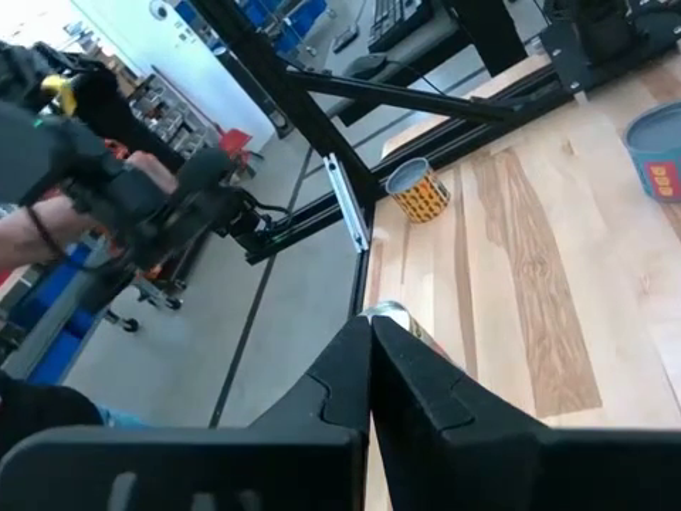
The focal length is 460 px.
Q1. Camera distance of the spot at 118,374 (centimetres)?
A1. That's 327.4 cm.

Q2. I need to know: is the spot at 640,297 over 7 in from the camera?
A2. Yes

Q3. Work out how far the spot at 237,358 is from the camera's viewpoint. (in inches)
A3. Roughly 94.3 in.

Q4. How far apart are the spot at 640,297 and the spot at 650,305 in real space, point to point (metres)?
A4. Around 0.011 m, point to point.

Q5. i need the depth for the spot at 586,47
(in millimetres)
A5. Maybe 550 mm.

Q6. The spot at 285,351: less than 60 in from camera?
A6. No

